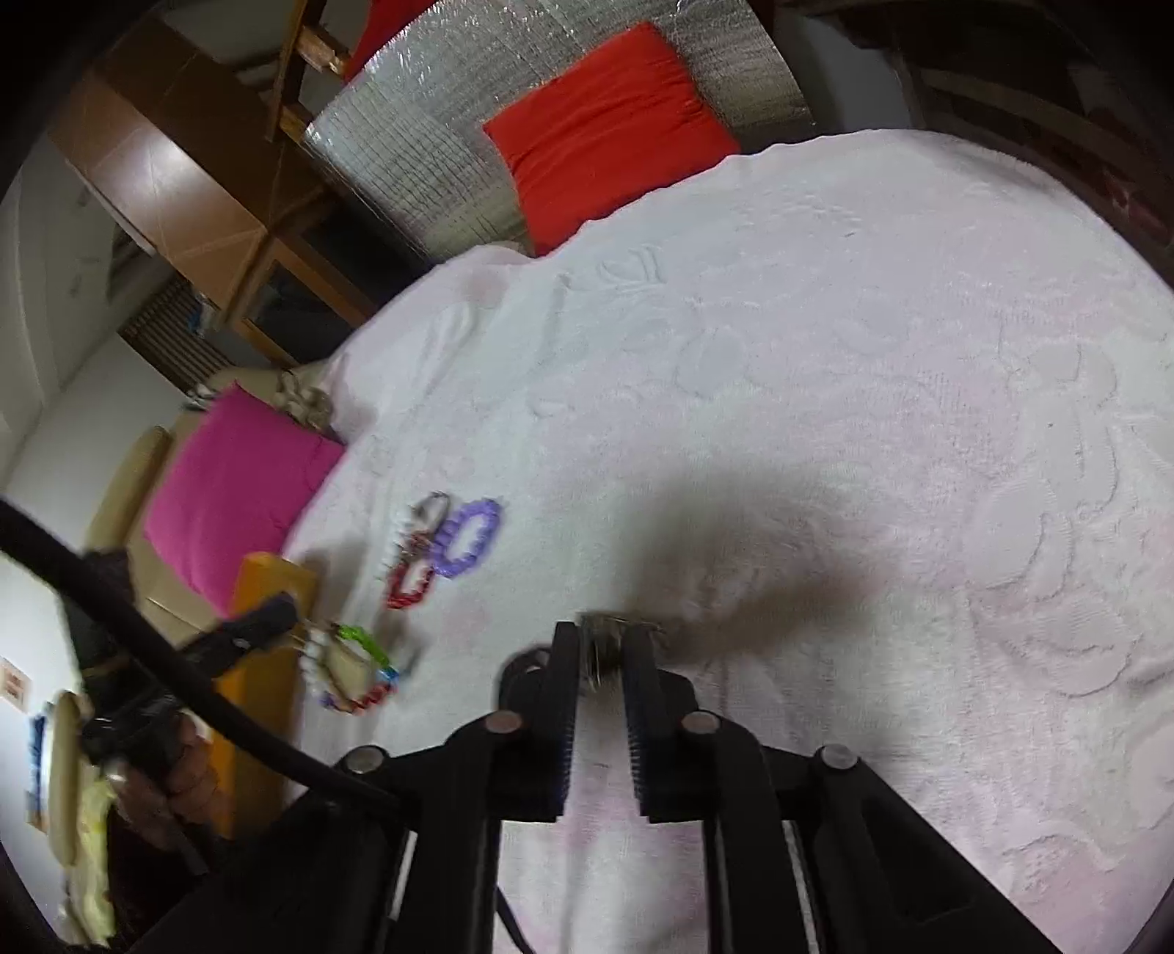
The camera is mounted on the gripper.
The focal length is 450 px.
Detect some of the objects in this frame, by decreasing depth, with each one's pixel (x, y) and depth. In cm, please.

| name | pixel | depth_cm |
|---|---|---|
| pink cushion | [238, 487] | 58.9 |
| yellow wooden box | [265, 685] | 33.3 |
| red beaded bracelet | [397, 599] | 29.8 |
| purple beaded bracelet | [487, 508] | 28.3 |

